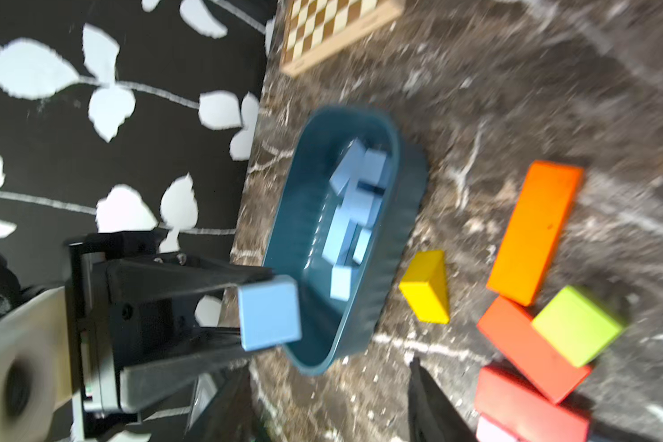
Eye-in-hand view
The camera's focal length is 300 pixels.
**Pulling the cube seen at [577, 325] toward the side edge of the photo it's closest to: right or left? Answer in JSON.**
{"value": "right"}

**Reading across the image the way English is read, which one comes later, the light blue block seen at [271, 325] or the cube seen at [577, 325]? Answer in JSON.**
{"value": "the cube"}

